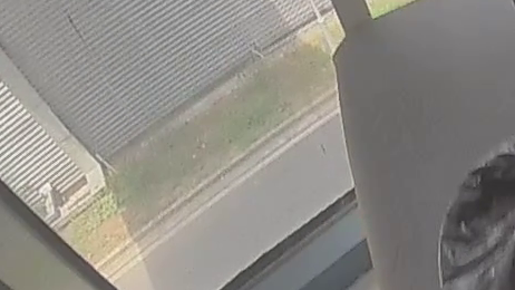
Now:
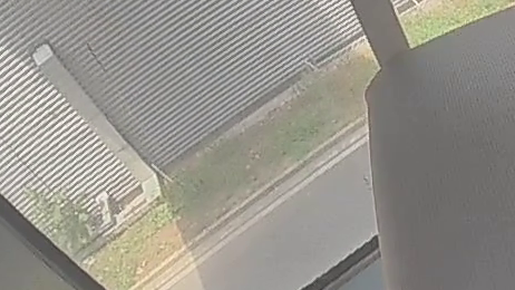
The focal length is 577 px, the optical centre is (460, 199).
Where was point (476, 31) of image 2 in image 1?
[428, 3]
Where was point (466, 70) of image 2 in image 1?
[425, 31]
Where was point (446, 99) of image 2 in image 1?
[409, 53]
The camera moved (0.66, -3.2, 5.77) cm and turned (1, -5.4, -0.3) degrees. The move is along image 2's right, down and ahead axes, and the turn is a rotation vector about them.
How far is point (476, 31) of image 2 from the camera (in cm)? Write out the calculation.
Match in image 1: (428, 3)
Lens distortion: too large to triangulate
Depth by eye ≈ 34.9 cm
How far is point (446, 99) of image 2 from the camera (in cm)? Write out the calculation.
Match in image 1: (409, 53)
Lens distortion: small
With the camera's turn undone = (409, 53) rotated by (-1, 5.4, 0.3) degrees = (464, 64)
Disparity in y = 64 - 99 = -35 px
Pixels from centre = 64 - 199 = -135 px
Depth = (focal length × move down - pixels from centre × move ahead) / disparity = (577 × (-3.2) - (-135) × 5.77) / (-35) = (-1846.4 - (-778.95)) / (-35) = -1067.45 / (-35) = 30.5 cm
